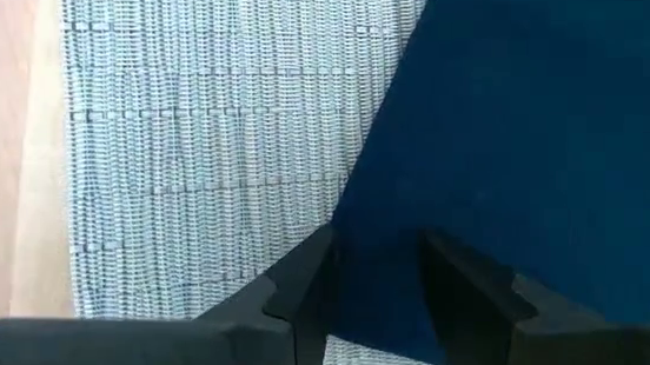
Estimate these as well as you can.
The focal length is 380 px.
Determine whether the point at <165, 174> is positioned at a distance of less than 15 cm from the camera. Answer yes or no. yes
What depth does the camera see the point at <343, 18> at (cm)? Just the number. 11.9
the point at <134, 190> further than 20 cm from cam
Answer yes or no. no
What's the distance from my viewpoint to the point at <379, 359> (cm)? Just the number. 11.8
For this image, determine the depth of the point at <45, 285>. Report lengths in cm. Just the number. 10.3
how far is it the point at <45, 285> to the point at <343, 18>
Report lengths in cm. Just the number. 11.2
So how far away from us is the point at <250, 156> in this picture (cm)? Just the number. 11.1
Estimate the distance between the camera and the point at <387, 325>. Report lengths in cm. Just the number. 11.4
